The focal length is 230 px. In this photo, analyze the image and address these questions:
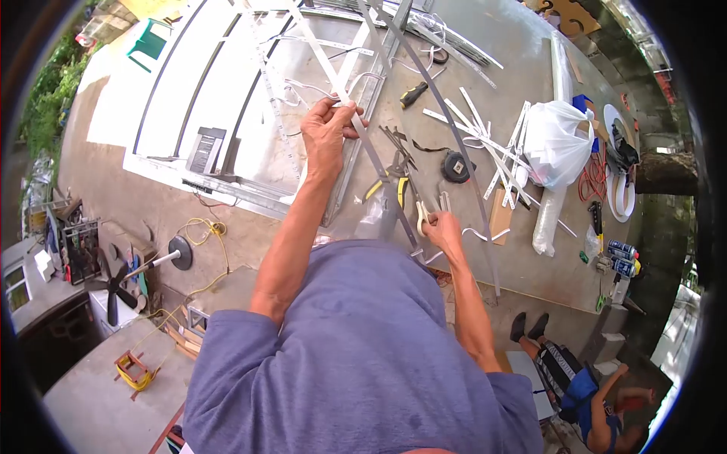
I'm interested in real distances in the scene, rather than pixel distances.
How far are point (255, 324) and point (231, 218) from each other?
52.38 inches

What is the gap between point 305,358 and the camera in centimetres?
20.8

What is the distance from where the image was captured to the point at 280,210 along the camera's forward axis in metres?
0.396

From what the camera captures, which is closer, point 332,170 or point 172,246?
point 332,170

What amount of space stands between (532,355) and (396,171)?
1615mm

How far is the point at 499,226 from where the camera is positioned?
574 mm

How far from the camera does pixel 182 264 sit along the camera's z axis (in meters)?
1.393

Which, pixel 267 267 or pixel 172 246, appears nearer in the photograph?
pixel 267 267

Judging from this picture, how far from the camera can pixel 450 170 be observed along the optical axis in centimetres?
53.6

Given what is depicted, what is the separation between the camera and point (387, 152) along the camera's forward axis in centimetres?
56.8

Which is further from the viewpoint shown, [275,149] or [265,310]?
[275,149]

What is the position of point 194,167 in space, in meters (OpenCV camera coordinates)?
(-0.451, -0.183, 0.508)

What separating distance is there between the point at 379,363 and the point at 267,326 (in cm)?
15.5

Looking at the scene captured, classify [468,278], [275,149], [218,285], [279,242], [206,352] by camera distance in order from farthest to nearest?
[218,285]
[275,149]
[468,278]
[279,242]
[206,352]

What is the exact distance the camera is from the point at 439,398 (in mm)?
172

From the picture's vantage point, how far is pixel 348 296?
324 millimetres

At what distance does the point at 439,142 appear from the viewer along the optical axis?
557 mm

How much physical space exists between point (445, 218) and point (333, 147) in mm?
304

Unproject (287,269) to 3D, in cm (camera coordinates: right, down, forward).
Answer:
(-10.9, 5.4, 34.8)

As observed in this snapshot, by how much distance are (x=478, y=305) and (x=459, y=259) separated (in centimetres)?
10.3

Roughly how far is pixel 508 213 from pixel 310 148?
1.831 feet

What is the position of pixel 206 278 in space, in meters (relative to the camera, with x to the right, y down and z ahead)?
(-1.081, 0.314, 1.387)

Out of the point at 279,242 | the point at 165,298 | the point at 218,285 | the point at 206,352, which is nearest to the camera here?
the point at 206,352
